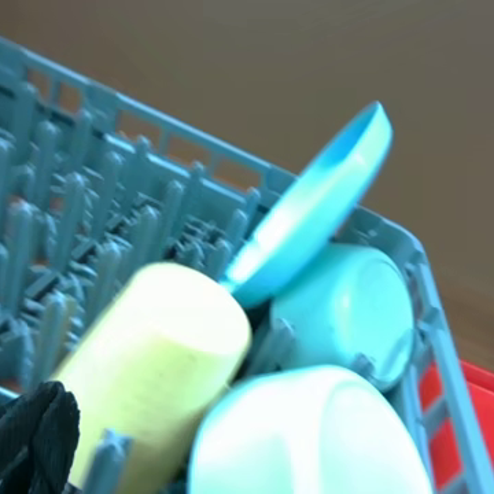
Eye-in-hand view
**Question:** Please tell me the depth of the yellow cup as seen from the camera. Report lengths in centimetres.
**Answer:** around 17.4 centimeters

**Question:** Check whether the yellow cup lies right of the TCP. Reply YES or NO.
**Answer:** NO

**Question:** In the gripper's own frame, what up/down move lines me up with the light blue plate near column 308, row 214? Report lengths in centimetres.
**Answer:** 2.3 centimeters down

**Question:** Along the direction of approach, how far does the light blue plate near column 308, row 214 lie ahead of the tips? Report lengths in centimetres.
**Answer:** around 16.7 centimeters

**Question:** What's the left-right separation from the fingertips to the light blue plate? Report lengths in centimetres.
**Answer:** 1.0 centimeters right

